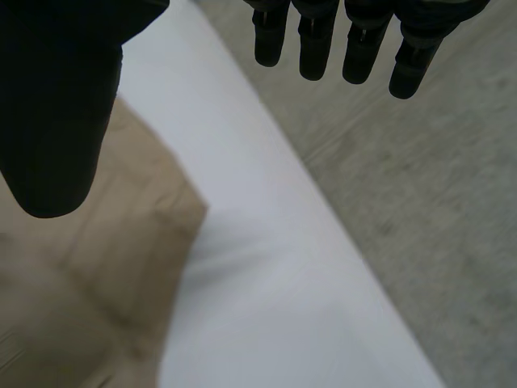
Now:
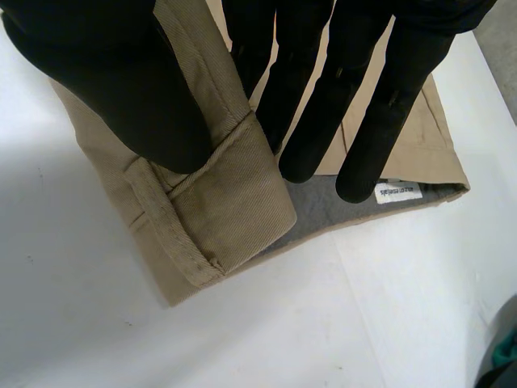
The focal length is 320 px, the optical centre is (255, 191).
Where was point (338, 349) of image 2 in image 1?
out of view
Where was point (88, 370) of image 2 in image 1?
out of view
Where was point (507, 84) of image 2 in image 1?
[346, 220]
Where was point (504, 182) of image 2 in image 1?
[353, 326]
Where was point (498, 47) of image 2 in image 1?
[331, 190]
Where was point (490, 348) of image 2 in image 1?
out of view
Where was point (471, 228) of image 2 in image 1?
out of view
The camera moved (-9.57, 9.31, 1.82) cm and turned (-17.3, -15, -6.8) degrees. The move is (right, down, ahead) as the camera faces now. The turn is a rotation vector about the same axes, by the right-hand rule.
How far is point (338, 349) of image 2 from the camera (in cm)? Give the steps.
Match in image 1: out of view, so can't triangulate
Depth ~ 19.7 cm
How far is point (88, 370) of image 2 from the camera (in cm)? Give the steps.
Match in image 1: out of view, so can't triangulate
Depth ~ 12.5 cm
